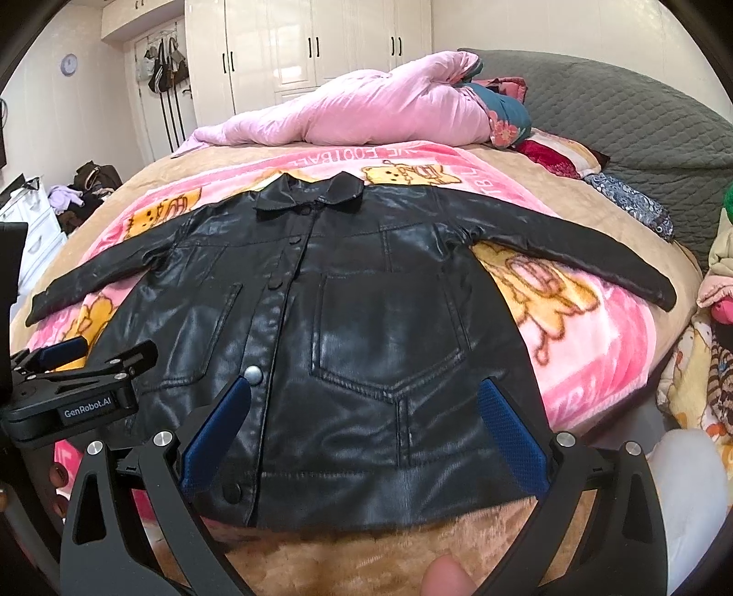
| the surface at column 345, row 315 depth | 10.1 inches |
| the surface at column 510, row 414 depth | 3.2 inches |
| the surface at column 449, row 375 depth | 7.9 inches |
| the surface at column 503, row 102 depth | 32.5 inches |
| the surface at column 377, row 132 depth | 32.5 inches |
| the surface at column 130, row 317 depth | 10.2 inches |
